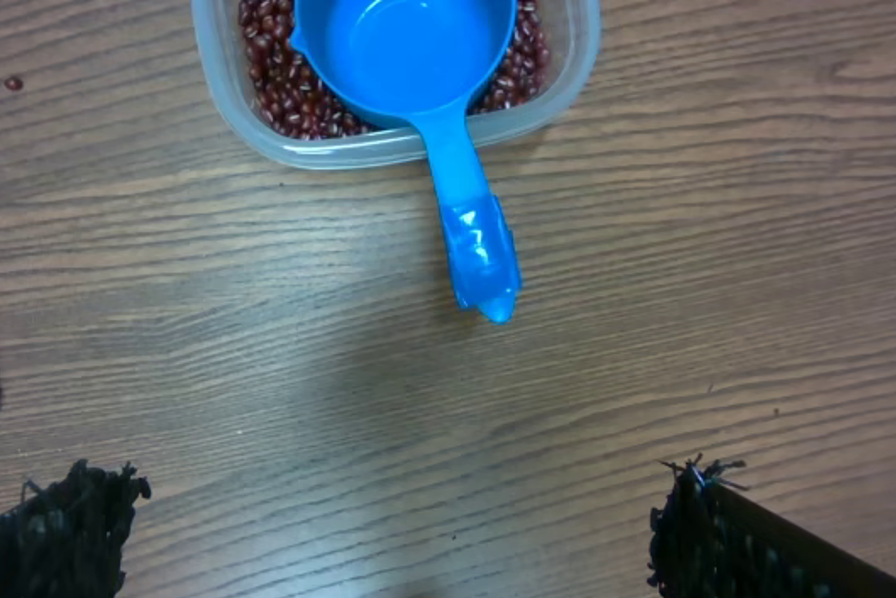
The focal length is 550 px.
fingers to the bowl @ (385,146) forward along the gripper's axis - 16 cm
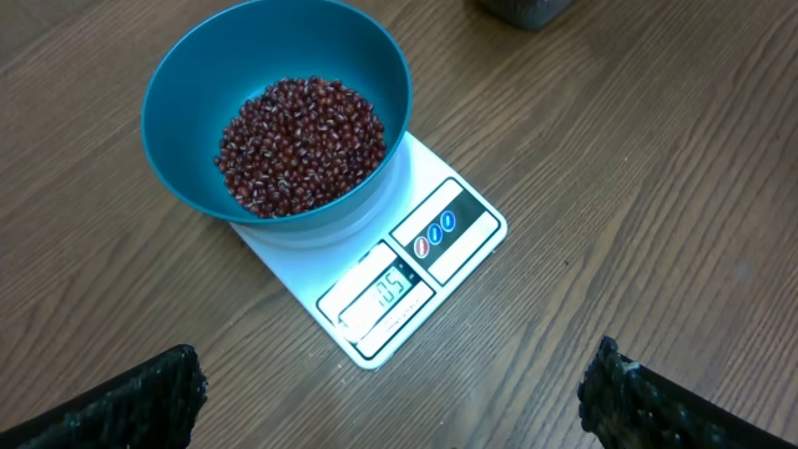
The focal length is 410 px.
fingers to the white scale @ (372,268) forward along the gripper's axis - 18 cm
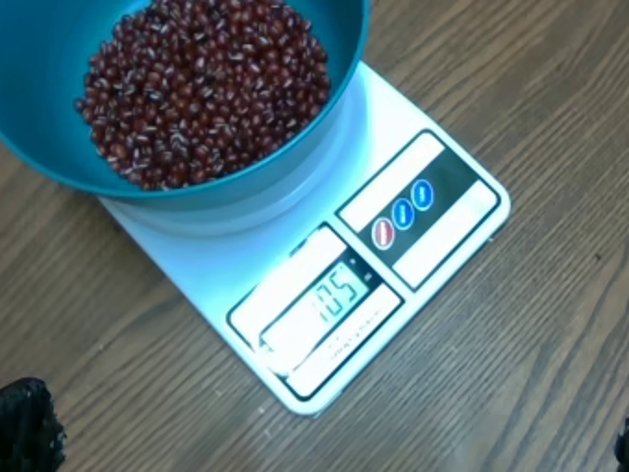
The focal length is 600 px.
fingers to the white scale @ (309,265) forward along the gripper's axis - 18 cm
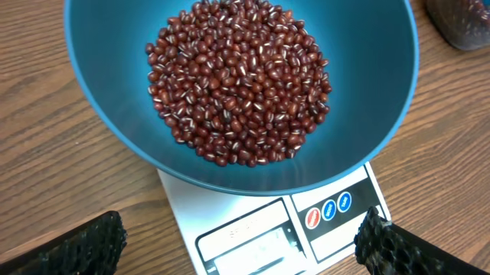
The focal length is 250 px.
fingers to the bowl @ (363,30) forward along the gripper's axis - 10 cm
